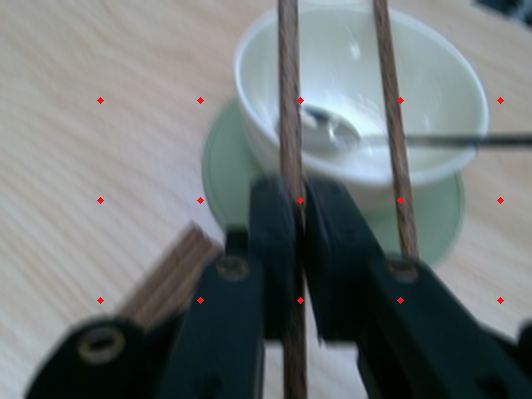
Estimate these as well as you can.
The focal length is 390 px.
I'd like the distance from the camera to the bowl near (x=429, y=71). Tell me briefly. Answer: The bowl near (x=429, y=71) is at a depth of 21.2 centimetres.
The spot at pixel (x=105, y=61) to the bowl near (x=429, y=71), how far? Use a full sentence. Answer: The actual distance between the spot at pixel (x=105, y=61) and the bowl near (x=429, y=71) is close to 21.2 centimetres.
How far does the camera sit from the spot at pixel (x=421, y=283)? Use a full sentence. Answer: The z-distance from the camera to the spot at pixel (x=421, y=283) is 6.8 centimetres.
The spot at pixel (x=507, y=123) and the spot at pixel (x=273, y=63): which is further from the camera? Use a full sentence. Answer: For the spot at pixel (x=507, y=123) versus the spot at pixel (x=273, y=63), the deeper object is the spot at pixel (x=507, y=123).
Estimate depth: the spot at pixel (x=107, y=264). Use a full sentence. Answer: In camera coordinates, the spot at pixel (x=107, y=264) has a depth of 19.4 centimetres.
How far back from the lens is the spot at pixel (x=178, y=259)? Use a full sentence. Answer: From the viewpoint of this photo, the spot at pixel (x=178, y=259) is 19.4 centimetres away.
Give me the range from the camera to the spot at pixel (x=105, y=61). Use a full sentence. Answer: Along the camera's viewing axis, the spot at pixel (x=105, y=61) is 26.9 centimetres out.
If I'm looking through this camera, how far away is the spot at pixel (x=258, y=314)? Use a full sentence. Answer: Measured from the camera, the spot at pixel (x=258, y=314) is 6.2 centimetres away.
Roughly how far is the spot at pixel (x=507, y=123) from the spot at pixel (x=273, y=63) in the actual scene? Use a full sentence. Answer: In the real scene, the spot at pixel (x=507, y=123) and the spot at pixel (x=273, y=63) are separated by 18.4 centimetres, point to point.
